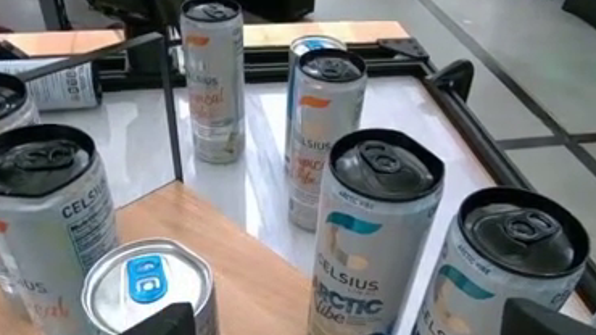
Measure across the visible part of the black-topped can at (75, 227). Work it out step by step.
True size: about 5.4 cm
Opposite edges: (5, 262), (114, 208)
Size in the image = sqrt((114 - 5)^2 + (262 - 208)^2) = 122 px
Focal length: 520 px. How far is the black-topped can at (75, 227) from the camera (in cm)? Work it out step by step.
Distance from the camera = focal length * true size / size in the image = 520 * 5.4 / 122 = 23.0 cm
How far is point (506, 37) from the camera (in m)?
2.96
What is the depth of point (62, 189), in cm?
21.9
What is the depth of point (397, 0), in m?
3.26
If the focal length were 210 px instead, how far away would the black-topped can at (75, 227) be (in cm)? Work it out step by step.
Distance from the camera = focal length * true size / size in the image = 210 * 5.4 / 122 = 9.3 cm
